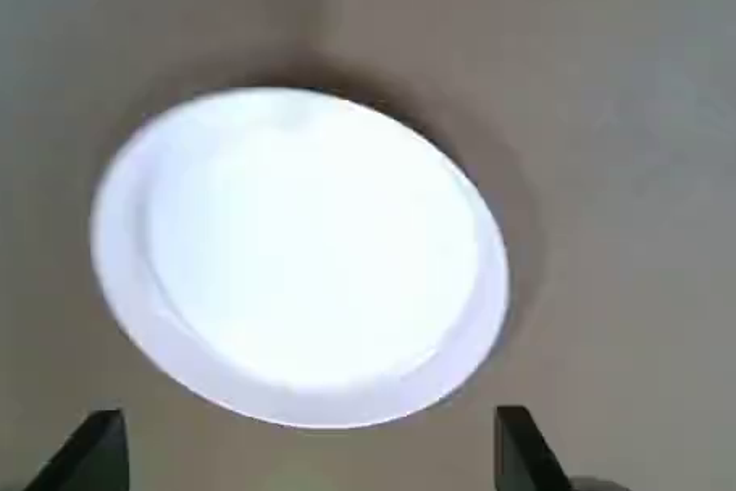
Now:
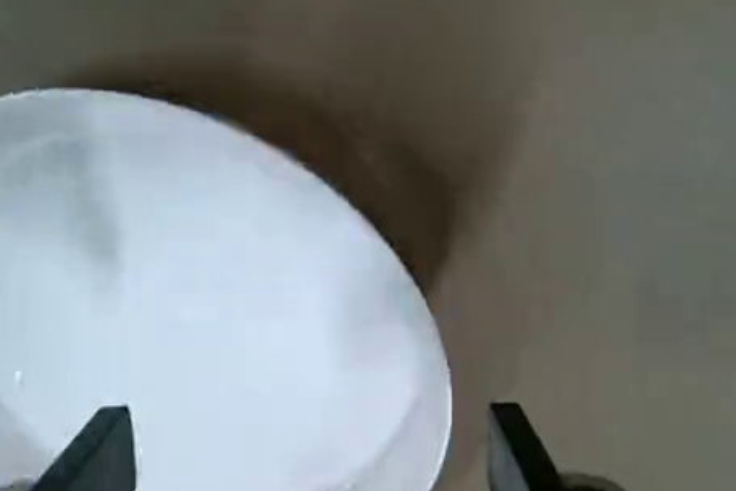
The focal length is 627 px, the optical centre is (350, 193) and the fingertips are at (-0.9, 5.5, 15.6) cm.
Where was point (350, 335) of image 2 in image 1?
[430, 241]
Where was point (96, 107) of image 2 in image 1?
[261, 103]
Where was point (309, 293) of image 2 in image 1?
[401, 216]
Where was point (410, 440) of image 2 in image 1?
[475, 312]
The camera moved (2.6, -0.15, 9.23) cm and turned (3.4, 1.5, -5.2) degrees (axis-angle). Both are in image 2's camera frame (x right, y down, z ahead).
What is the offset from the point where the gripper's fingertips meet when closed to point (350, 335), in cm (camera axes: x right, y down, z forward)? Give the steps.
In image 1: (430, 241)
Lens distortion: small
Corrected for the turn = (430, 241) rotated by (-3.4, -1.5, 5.2) degrees = (407, 285)
Shift in x = 407 - 350 = 57 px
Pixels from centre = 407 - 350 = 57 px
Depth = (focal length * move right - pixels from centre * move ahead) / shift = (627 * 2.6 - 57 * 9.23) / 57 = (1630.2 - 526.11) / 57 = 1104.09 / 57 = 19.4 cm
Right of the camera = (x - centre x) * depth / focal length = (350 - 350) * 19.4 / 627 = 0.0 cm
Down from the camera = (y - centre y) * depth / focal length = (335 - 193) * 19.4 / 627 = 4.4 cm
Offset = (right, down, depth) - fingertips = (0.0, 4.4, 19.4) - (-0.9, 5.5, 15.6) = (0.9, -1.1, 3.8) cm
Between the fingers? no
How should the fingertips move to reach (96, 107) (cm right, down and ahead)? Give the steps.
In image 1: (261, 103)
Lens distortion: small
Corrected for the turn = (261, 103) rotated by (-3.4, -1.5, 5.2) degrees = (252, 132)
Shift in x = 252 - 96 = 156 px
Pixels from centre = 252 - 350 = -98 px
Depth = (focal length * move right - pixels from centre * move ahead) / shift = (627 * 2.6 - (-98) * 9.23) / 156 = (1630.2 - (-904.54)) / 156 = 2534.74 / 156 = 16.2 cm
Right of the camera = (x - centre x) * depth / focal length = (96 - 350) * 16.2 / 627 = -6.6 cm
Down from the camera = (y - centre y) * depth / focal length = (107 - 193) * 16.2 / 627 = -2.2 cm
Offset = (right, down, depth) - fingertips = (-6.6, -2.2, 16.2) - (-0.9, 5.5, 15.6) = (-5.7, -7.7, 0.6) cm
Between the fingers? no
